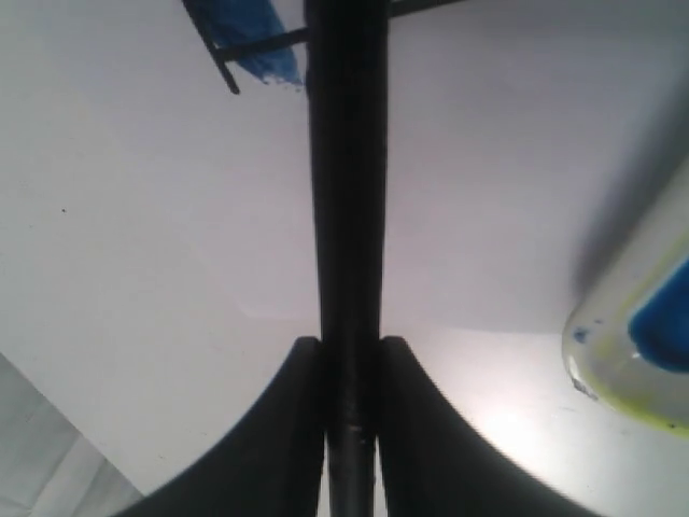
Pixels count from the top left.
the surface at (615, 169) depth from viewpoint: 11 centimetres
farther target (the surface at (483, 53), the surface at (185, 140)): The surface at (185, 140)
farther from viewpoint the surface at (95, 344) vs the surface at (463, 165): The surface at (95, 344)
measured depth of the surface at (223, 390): 27 centimetres
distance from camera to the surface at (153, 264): 20 centimetres
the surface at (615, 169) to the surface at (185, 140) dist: 11 centimetres
